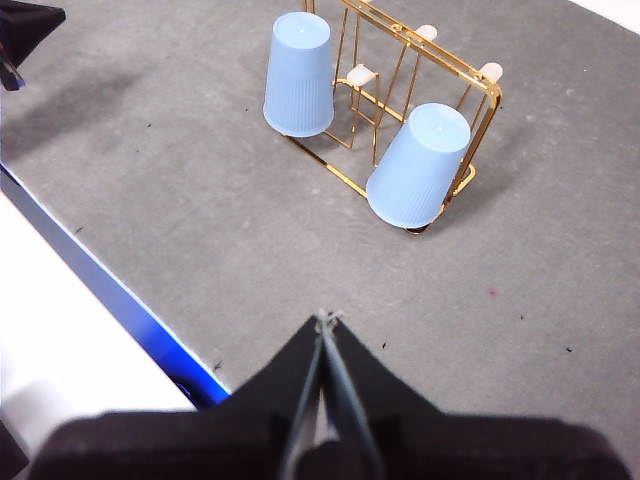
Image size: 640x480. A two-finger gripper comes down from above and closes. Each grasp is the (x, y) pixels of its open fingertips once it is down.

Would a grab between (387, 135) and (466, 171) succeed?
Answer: Yes

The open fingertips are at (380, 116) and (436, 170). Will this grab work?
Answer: No

